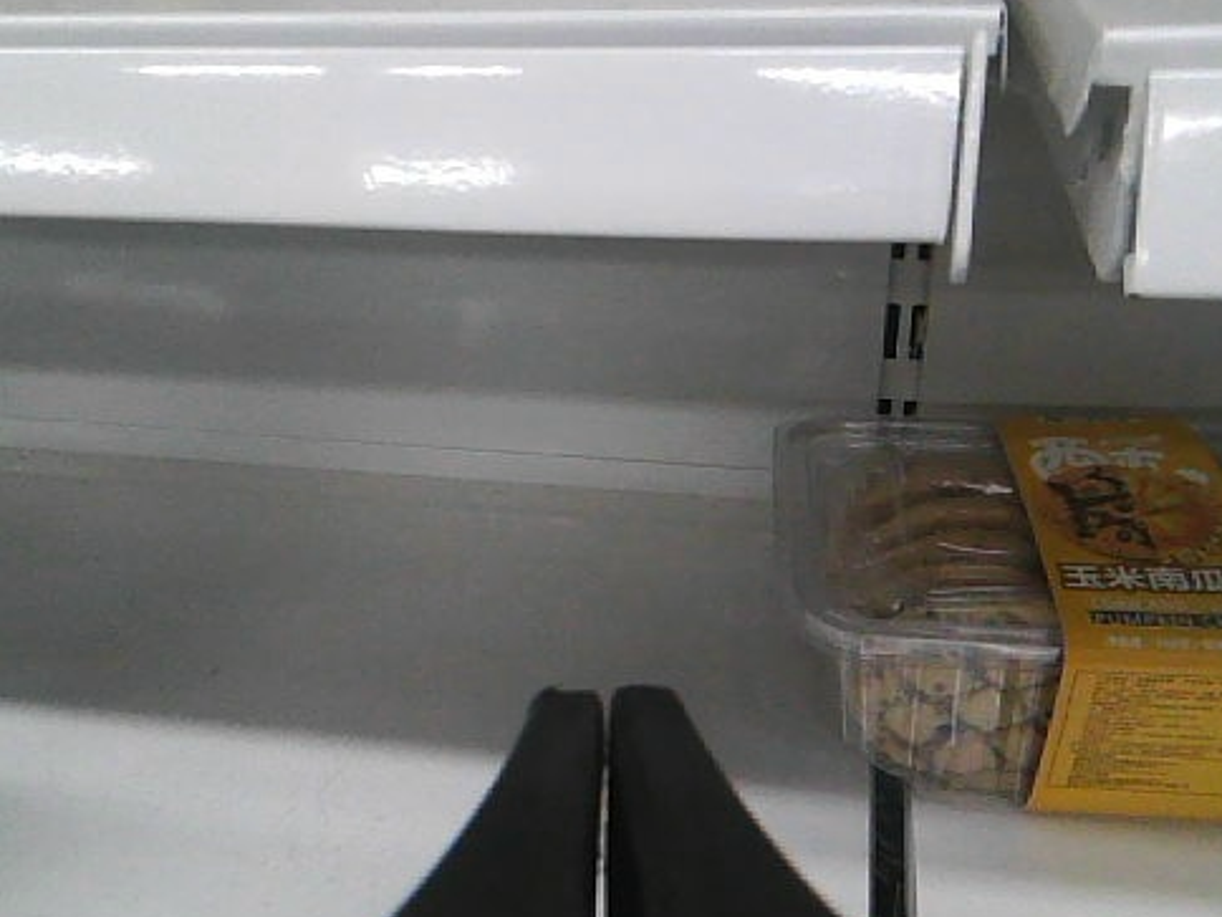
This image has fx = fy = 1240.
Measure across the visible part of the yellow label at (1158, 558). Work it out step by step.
Actual size: about 15.8 cm
Endpoints: (1147, 417), (1180, 817)
Size in the image = sqrt((1180 - 1147)^2 + (817 - 417)^2) = 401 px
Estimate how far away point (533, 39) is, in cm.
22.0
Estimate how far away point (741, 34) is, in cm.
21.0
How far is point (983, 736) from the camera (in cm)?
42.8
